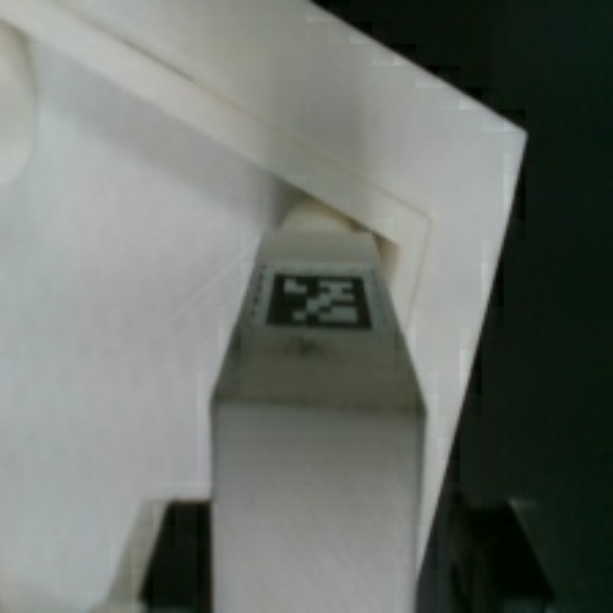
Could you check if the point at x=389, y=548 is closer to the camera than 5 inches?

Yes

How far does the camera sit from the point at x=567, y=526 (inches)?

The depth is 6.7 inches.

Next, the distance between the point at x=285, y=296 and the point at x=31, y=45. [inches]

Approximately 4.6 inches.

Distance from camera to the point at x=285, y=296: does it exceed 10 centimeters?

No

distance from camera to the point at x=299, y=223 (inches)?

Approximately 5.4 inches.

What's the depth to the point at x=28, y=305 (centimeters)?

15.6 centimeters or so.

